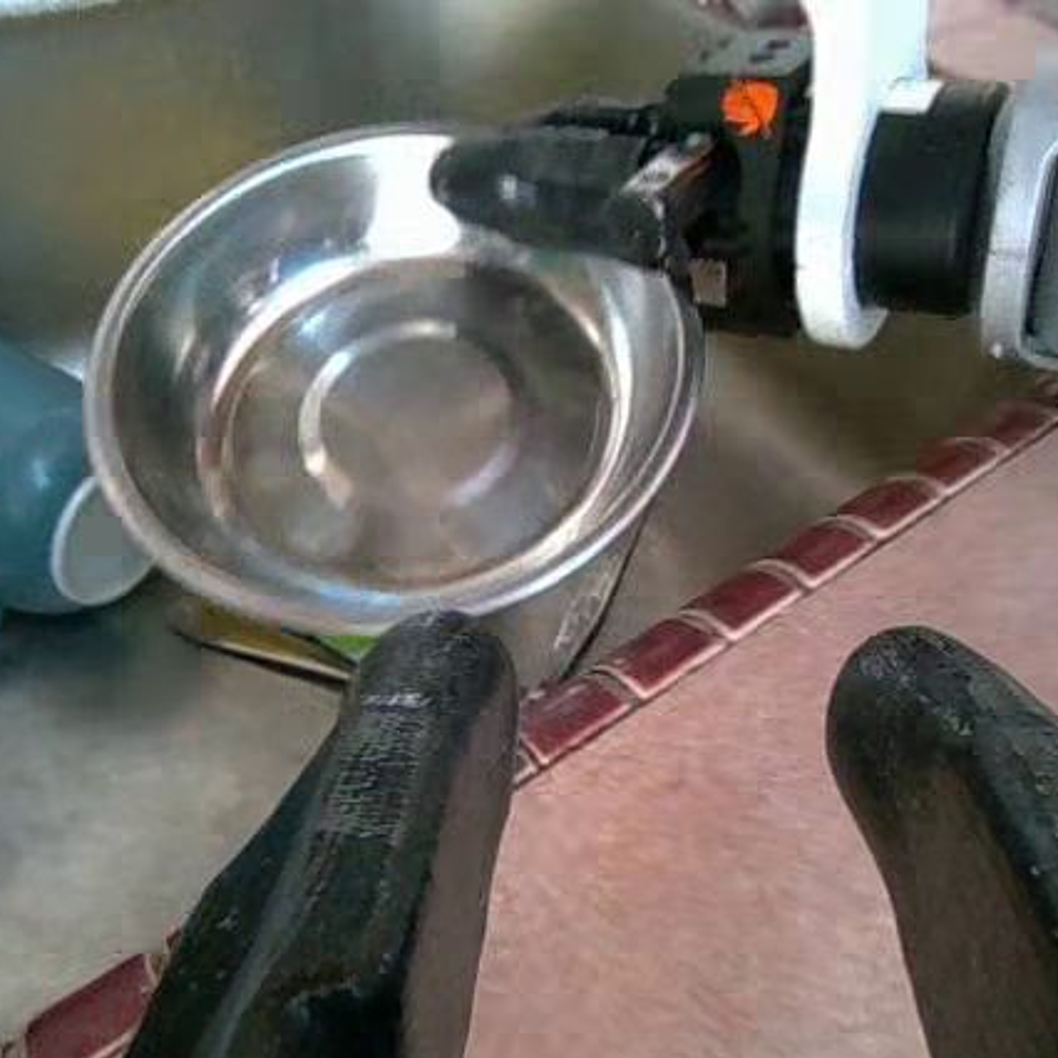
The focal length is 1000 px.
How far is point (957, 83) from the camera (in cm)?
21.0
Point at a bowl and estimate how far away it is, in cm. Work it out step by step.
Location: (376, 411)
Endpoints: (132, 268), (640, 517)
Apparent span = √((640 - 132)² + (517 - 268)²) = 566 px
Actual span ≈ 14.2 cm
Depth = focal length · actual span / apparent span = 1000 · 14.2 / 566 = 25.1 cm
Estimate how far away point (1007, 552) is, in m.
0.184
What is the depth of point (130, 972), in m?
0.132
